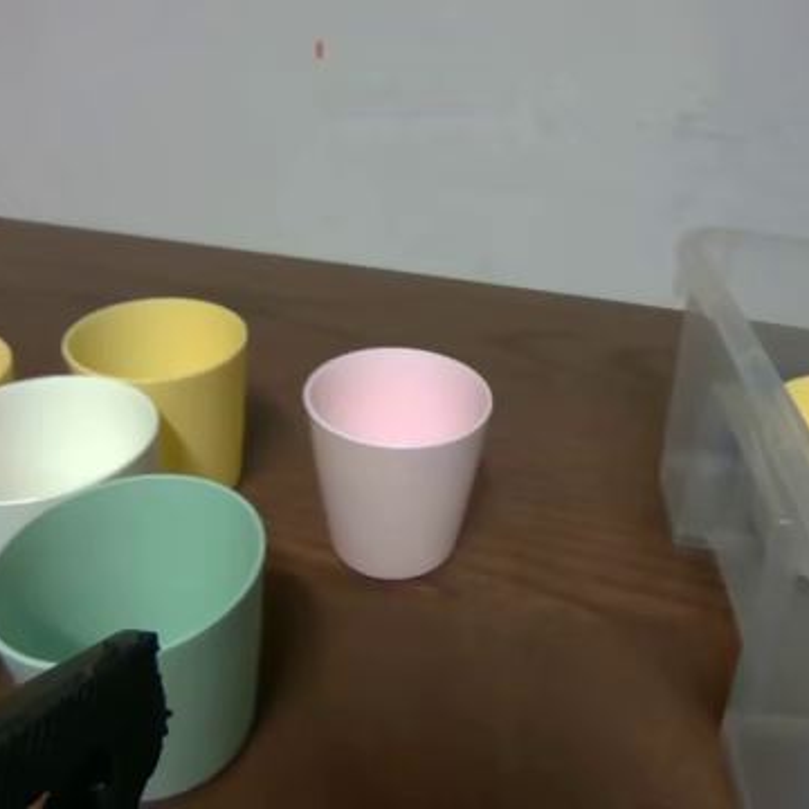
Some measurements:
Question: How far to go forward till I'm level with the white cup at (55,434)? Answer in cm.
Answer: Approx. 18.9cm.

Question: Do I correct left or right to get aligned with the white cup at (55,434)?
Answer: Left.

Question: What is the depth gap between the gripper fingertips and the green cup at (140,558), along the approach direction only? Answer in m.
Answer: Approx. 0.135m.

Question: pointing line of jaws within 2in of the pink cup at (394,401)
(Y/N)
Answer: N.

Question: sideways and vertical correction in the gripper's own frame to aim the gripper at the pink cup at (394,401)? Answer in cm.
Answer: 4.8cm left; 7.6cm down.

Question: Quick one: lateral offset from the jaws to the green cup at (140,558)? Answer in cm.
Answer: 12.5cm left.

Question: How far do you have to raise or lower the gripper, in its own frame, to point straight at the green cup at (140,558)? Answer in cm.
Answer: 8.8cm down.

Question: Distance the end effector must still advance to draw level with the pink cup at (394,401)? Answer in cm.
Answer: Approx. 23.8cm.

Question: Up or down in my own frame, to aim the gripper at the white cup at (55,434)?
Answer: Down.

